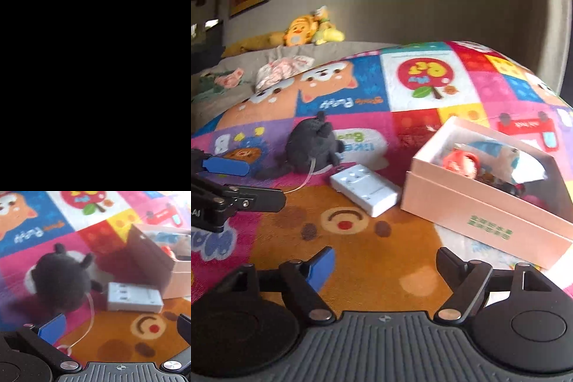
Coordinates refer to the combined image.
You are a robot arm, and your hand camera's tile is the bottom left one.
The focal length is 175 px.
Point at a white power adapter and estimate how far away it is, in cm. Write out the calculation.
Pixel: (133, 300)
Opposite edges: (106, 296), (161, 299)
Size in the image = √((161 − 106)² + (299 − 296)²) = 55 px
Actual size ≈ 8.1 cm
Distance = focal length × actual size ÷ size in the image = 175 × 8.1 ÷ 55 = 25.8 cm
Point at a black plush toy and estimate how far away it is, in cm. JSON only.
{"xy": [62, 279], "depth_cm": 19.7}
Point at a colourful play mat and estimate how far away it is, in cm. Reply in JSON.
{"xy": [131, 328], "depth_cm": 21.5}
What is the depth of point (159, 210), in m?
0.540
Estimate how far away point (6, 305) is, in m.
0.214
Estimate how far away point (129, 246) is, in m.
0.403
